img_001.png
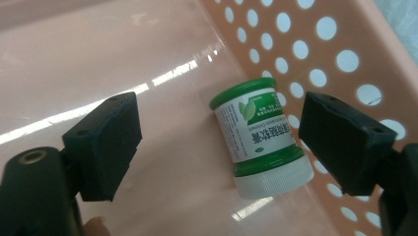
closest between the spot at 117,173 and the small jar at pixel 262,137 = The spot at 117,173
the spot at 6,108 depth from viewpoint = 12 cm
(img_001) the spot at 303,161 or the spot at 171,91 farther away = The spot at 171,91
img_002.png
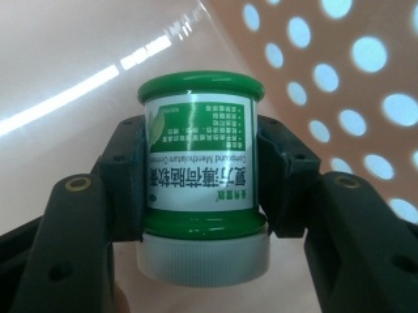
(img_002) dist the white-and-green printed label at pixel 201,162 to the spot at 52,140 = 7 cm
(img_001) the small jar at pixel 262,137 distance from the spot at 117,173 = 6 cm
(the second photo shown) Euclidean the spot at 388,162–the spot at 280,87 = 4 cm
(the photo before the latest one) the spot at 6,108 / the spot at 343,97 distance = 17 cm
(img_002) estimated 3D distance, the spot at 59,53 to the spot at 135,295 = 10 cm
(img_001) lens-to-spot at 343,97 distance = 9 cm
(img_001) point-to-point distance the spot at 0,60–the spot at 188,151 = 12 cm
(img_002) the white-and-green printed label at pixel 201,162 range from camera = 7 cm
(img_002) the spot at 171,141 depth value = 8 cm
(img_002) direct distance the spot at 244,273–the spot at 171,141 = 4 cm
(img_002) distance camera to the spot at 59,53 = 11 cm
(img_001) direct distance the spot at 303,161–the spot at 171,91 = 9 cm
